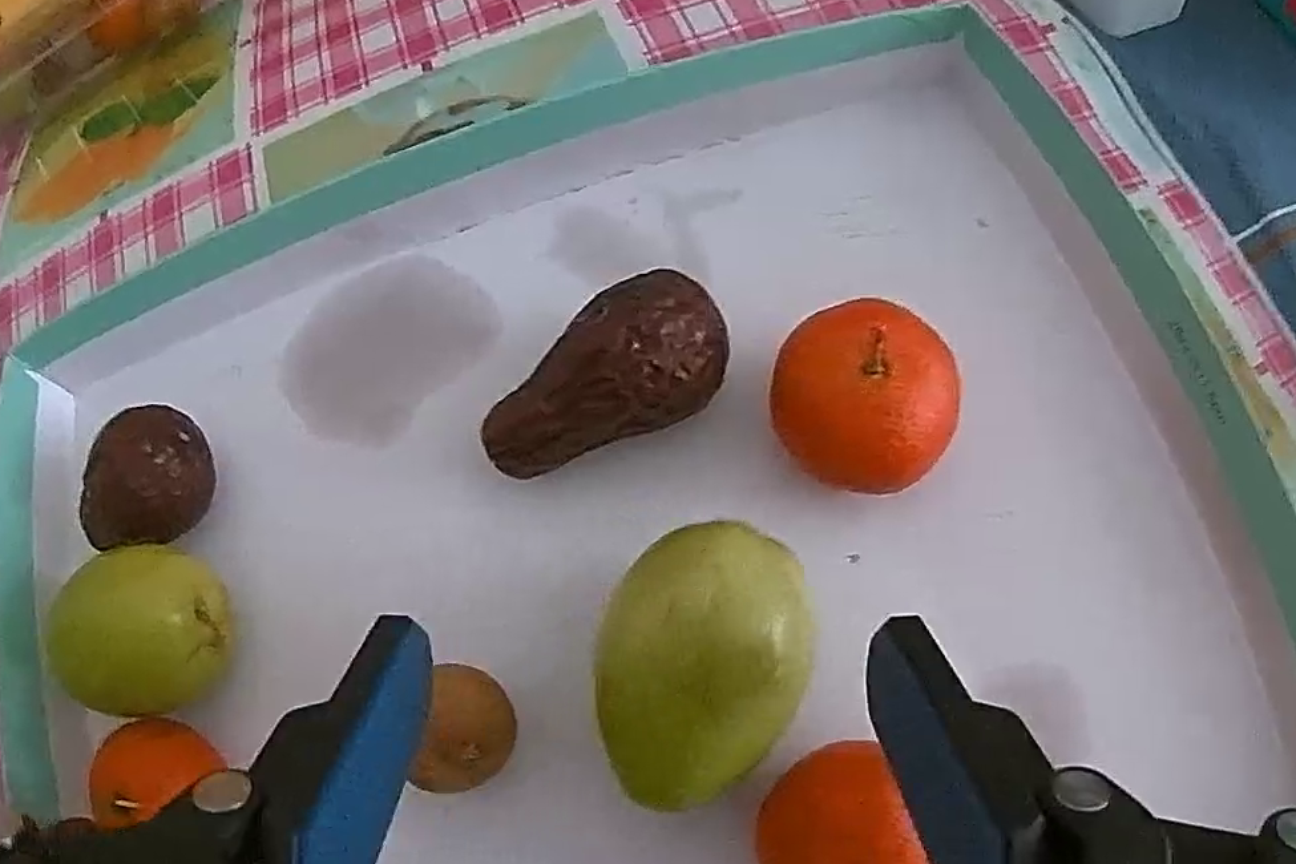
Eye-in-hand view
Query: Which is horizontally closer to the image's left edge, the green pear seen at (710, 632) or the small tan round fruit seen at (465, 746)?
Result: The small tan round fruit.
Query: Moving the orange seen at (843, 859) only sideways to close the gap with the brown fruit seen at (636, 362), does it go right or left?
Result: Left.
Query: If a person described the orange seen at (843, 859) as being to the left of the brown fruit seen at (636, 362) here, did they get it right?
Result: No.
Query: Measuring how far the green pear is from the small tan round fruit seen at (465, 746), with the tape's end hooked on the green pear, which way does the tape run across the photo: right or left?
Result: Left.
